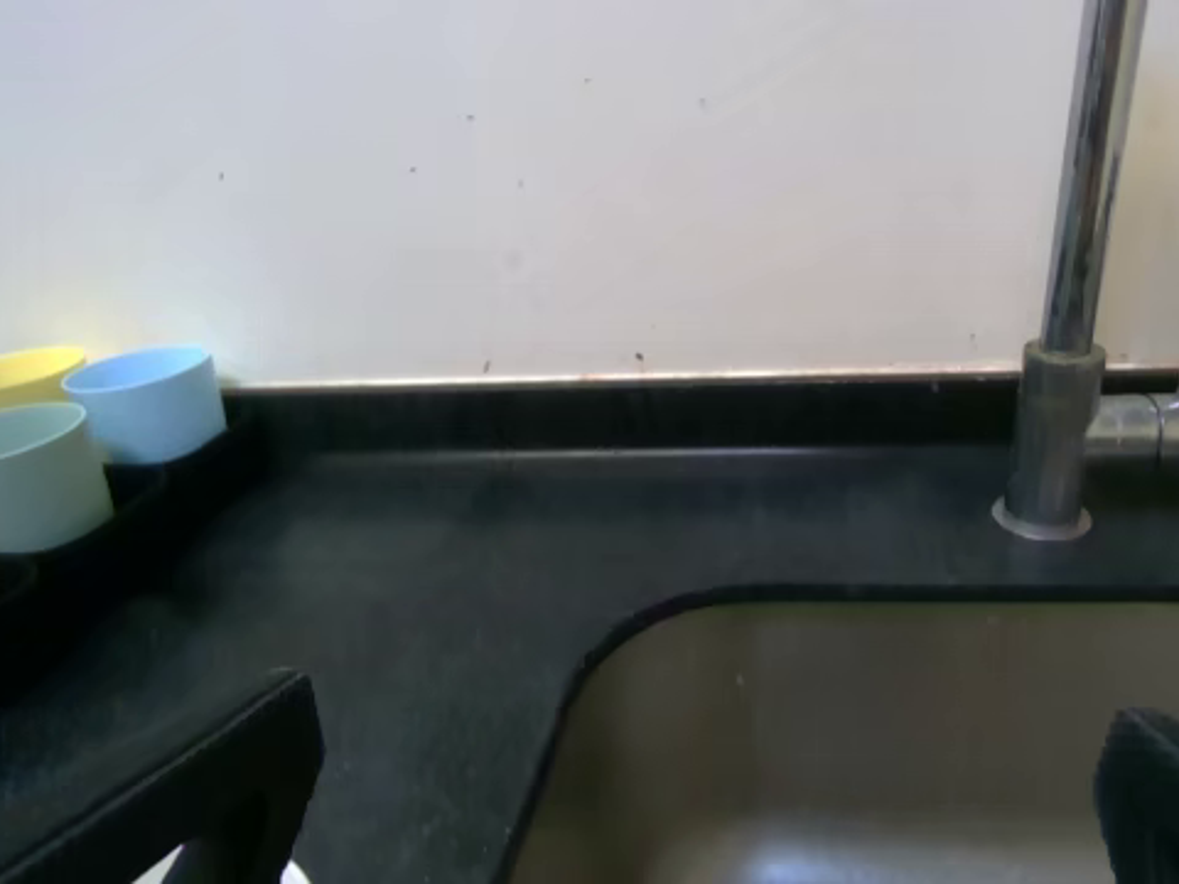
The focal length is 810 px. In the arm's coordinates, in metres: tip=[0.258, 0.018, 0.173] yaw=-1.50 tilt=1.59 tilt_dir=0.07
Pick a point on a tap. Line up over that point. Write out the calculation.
Tap: pixel (1081, 271)
Where the gripper would land: below the image
Gap right in the image: about 0.170 m
Gap up in the image: about 0.314 m
Image right, in the arm's axes = (cos(yaw), sin(yaw)) = (cos(-1.50), sin(-1.50)) = (0.071, -0.997)
Image up, in the arm's axes = (-sin(yaw), cos(yaw)) = (0.997, 0.071)
Move = gap right * image right + gap up * image up = 0.170 * (0.071, -0.997) + 0.314 * (0.997, 0.071) = (0.325, -0.147) m
Goal = tip + move = (0.258, 0.018) + (0.325, -0.147) = (0.583, -0.129) m
Distance to move = sqrt(0.325^2 + (-0.147)^2) = 0.357 m
Lined up before moving (within 0.02 m)? 0.357 >= 0.02, so no
